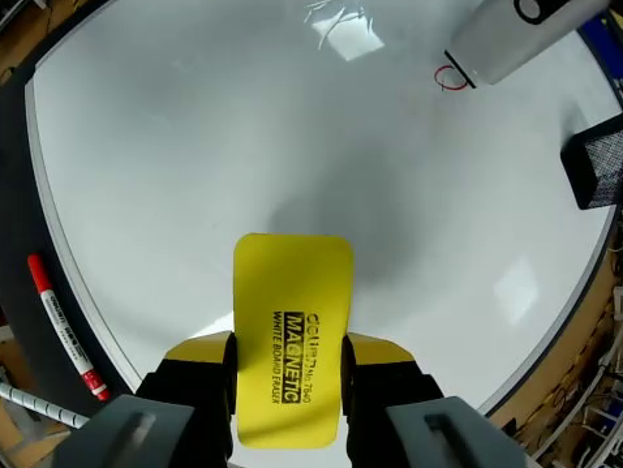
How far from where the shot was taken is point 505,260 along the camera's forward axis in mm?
184

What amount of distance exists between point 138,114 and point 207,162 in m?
0.077

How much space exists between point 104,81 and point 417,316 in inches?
12.61

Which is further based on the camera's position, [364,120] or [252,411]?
[364,120]

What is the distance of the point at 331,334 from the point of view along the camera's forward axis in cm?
10.3

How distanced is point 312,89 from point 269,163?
64mm

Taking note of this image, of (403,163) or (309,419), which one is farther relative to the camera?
(403,163)

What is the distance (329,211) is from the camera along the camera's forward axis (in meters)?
0.174

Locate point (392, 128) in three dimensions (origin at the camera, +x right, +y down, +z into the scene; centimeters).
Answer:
(5.9, -7.4, 18.0)

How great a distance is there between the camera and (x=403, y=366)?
8.0cm

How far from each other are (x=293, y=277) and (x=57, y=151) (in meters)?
0.241

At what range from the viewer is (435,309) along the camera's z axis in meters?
0.178

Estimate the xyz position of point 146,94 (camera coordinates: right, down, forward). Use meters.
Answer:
(-0.128, -0.109, 0.167)

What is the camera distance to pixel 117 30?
0.166 metres

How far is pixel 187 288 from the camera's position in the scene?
165 mm

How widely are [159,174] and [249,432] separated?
0.549 ft

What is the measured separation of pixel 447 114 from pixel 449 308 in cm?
14.8

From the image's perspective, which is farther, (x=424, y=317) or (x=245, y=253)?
(x=424, y=317)

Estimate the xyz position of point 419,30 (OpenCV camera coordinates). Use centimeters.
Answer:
(10.4, -18.3, 18.7)

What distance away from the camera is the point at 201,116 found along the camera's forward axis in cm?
17.0

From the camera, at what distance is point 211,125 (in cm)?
17.0
